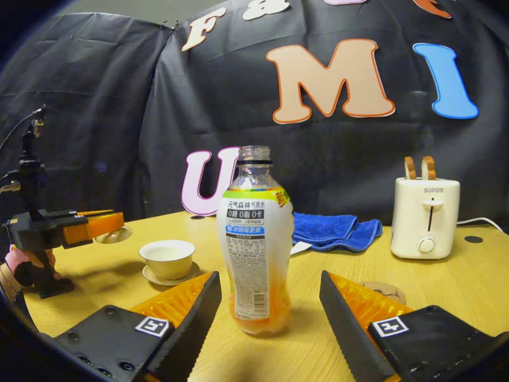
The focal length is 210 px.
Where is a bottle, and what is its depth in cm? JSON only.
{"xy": [256, 218], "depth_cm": 14.6}
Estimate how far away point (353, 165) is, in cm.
57.3
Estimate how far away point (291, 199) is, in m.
0.69
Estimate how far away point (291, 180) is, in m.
0.68
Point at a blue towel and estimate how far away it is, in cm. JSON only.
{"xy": [321, 231], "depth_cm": 48.2}
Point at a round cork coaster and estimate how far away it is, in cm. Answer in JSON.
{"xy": [381, 287], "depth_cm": 24.3}
